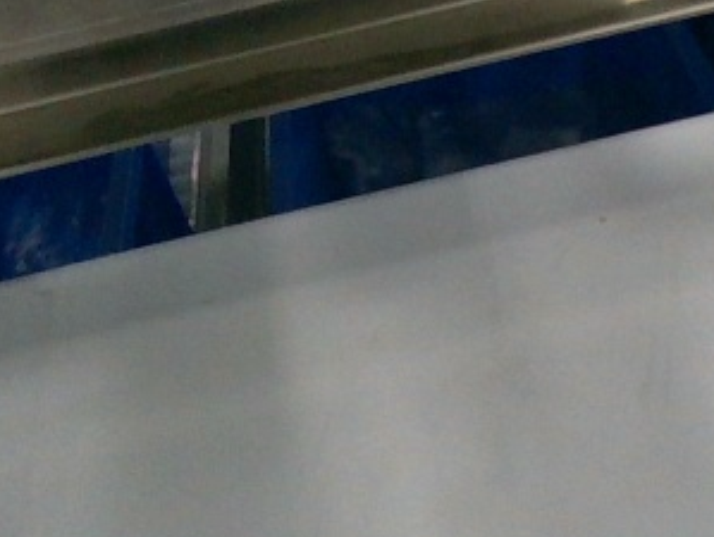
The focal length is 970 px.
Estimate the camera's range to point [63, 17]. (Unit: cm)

25.2 centimeters.

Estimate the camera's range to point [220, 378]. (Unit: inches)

12.6 inches.

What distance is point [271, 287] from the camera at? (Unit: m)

0.338 meters.

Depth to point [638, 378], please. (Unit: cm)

28.4 centimeters.

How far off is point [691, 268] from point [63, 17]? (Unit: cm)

19.2 centimeters.

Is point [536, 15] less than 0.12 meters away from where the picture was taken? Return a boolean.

False

